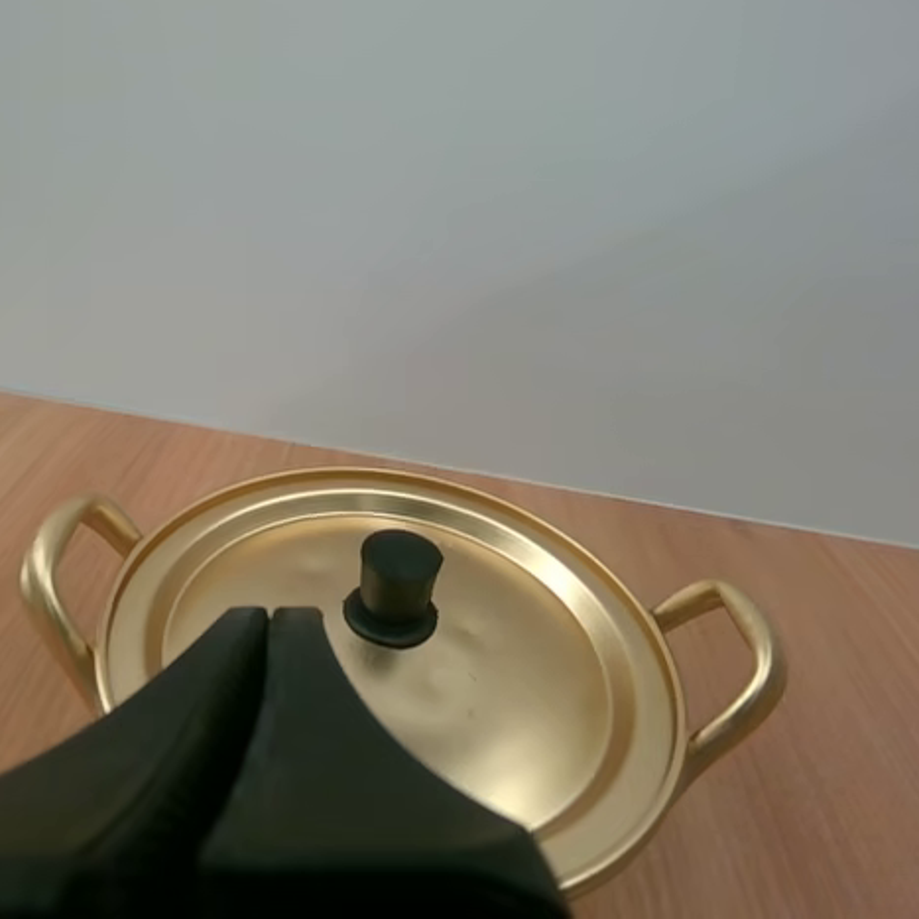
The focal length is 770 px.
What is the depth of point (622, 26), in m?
0.323
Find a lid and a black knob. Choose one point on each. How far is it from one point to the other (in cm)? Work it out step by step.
Lid: at (536, 697), depth ≈ 21.4 cm
Black knob: at (392, 612), depth ≈ 21.6 cm
Offset in the image plane ≈ 4.7 cm
Depth offset = 21.6 − 21.4 = 0.2 cm
Distance = √(offset in the image plane² + depth offset²) = √(4.7² + 0.2²) = 4.7 cm
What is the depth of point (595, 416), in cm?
41.8
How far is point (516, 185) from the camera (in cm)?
36.2
